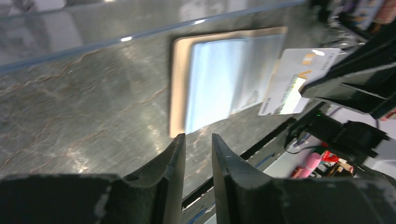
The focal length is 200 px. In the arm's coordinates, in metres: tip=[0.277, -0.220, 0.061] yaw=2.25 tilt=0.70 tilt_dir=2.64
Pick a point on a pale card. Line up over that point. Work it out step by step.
Pale card: at (299, 77)
Where the gripper would land: (161, 104)
Gap right in the image ≈ 0.127 m
Gap up in the image ≈ 0.011 m
Image right, in the arm's axes = (cos(yaw), sin(yaw)) = (cos(2.25), sin(2.25)) = (-0.628, 0.778)
Image up, in the arm's axes = (-sin(yaw), cos(yaw)) = (-0.778, -0.628)
Move = gap right * image right + gap up * image up = 0.127 * (-0.628, 0.778) + 0.011 * (-0.778, -0.628) = (-0.088, 0.092) m
Goal = tip + move = (0.277, -0.220) + (-0.088, 0.092) = (0.189, -0.128) m
Length of the move = sqrt((-0.088)^2 + 0.092^2) = 0.127 m
Already lined up (within 0.02 m)? 0.127 >= 0.02, so no
